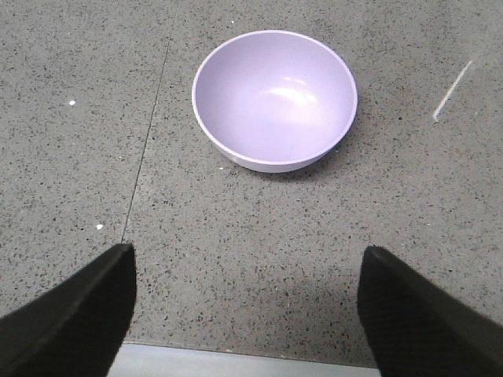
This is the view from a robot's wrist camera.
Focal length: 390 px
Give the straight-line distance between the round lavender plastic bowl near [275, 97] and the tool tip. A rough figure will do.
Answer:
27 cm
